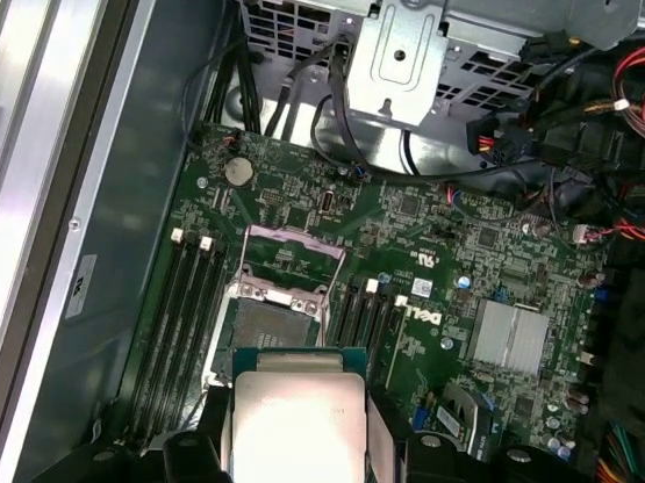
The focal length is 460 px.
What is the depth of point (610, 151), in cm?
25.0
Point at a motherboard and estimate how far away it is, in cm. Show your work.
Position in the image: (287, 251)
Edges: (151, 276), (578, 380)
Size in pixels = √((578 − 151)² + (380 − 276)²) = 439 px
Actual size ≈ 30.4 cm
Depth = focal length × actual size ÷ size in pixels = 460 × 30.4 ÷ 439 = 31.9 cm
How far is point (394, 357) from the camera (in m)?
0.317
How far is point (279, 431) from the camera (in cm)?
14.3
